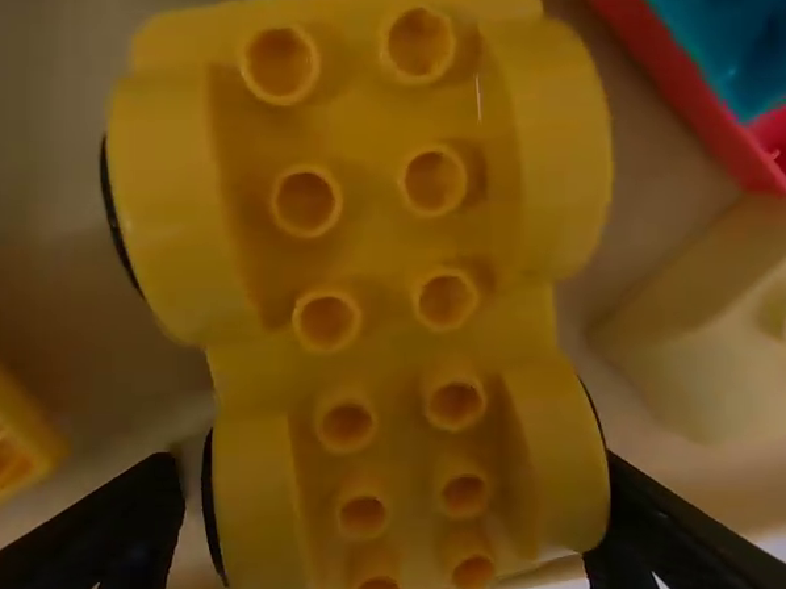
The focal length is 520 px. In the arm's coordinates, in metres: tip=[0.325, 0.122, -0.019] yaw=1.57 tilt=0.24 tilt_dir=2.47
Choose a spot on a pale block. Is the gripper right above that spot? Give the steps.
Pale block: pixel (701, 334)
Where the gripper would land: (379, 479)
Offset right in the picture ≈ 0.054 m
Offset up in the picture ≈ 0.028 m
Picture right, in the arm's axes = (cos(yaw), sin(yaw)) = (cos(1.57), sin(1.57)) = (0.001, 1.000)
Picture up, in the arm's axes = (-sin(yaw), cos(yaw)) = (-1.000, 0.001)
Move = offset right × picture right + offset up × picture up = 0.054 × (0.001, 1.000) + 0.028 × (-1.000, 0.001) = (-0.028, 0.054) m
New position = tip + move = (0.325, 0.122) + (-0.028, 0.054) = (0.297, 0.176) m
Distance to move = √((-0.028)² + 0.054²) = 0.061 m
Lined up (within 0.02 m)? 0.061 ≥ 0.02, so no
